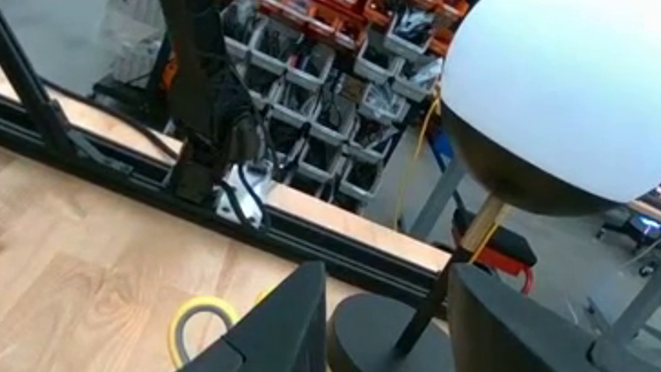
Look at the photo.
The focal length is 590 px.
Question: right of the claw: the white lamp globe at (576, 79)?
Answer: yep

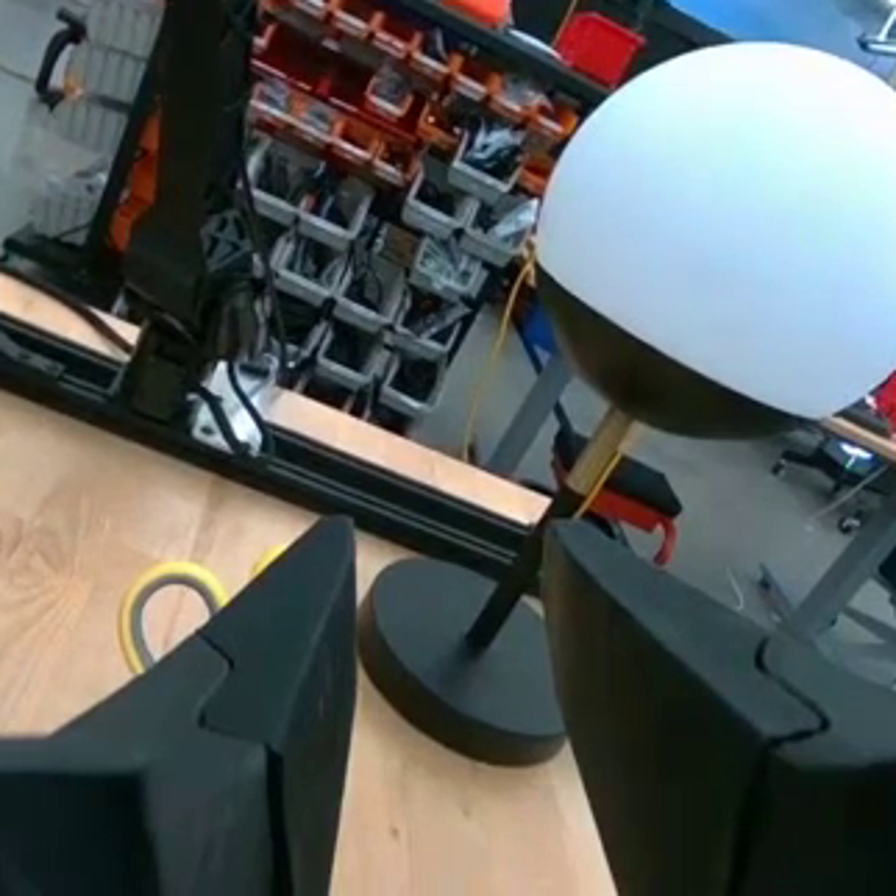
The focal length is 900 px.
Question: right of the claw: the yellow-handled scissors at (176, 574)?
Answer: nope

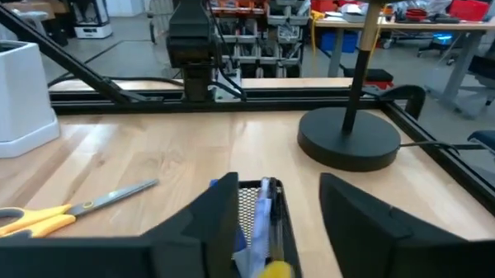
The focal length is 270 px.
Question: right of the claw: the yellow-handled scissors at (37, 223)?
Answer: nope

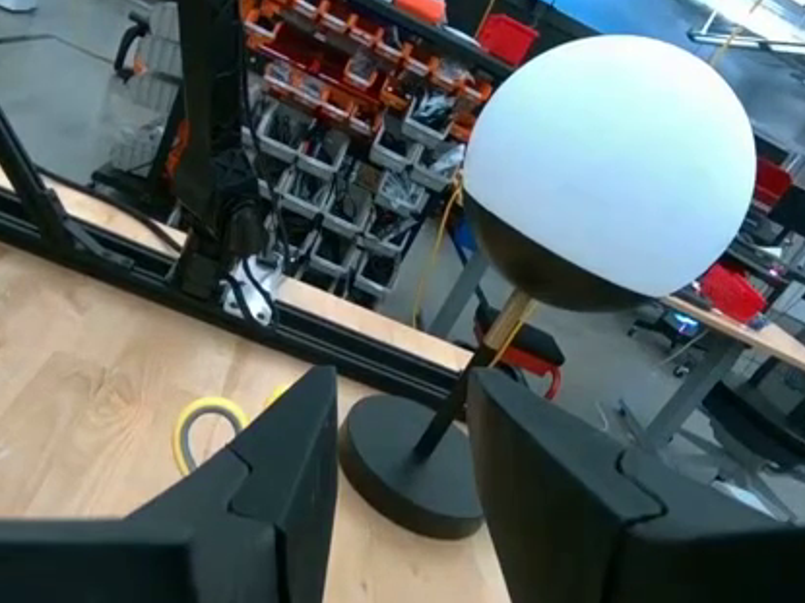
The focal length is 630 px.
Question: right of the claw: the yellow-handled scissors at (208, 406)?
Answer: nope

